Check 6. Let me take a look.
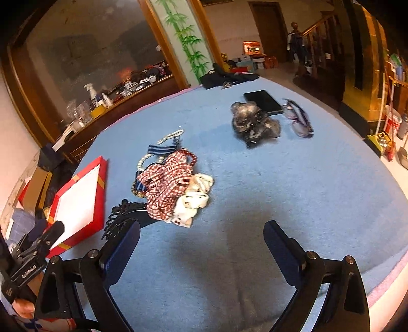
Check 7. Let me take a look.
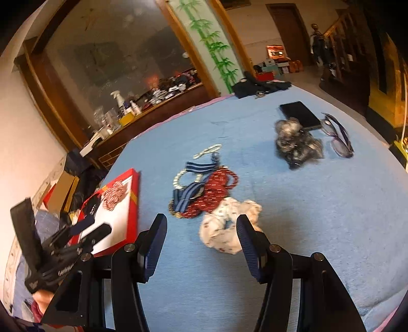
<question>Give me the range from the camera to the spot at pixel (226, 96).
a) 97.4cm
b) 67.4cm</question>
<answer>b</answer>
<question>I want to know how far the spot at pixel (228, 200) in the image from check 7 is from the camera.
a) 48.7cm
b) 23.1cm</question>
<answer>b</answer>
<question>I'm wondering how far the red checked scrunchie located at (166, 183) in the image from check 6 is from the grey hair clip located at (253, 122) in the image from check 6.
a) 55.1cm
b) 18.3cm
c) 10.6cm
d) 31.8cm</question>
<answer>b</answer>
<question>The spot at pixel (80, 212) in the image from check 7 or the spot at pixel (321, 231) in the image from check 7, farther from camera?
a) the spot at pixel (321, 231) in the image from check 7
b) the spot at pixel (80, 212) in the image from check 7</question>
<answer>b</answer>
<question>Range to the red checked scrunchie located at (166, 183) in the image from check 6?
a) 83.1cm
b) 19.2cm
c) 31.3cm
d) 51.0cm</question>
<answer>b</answer>
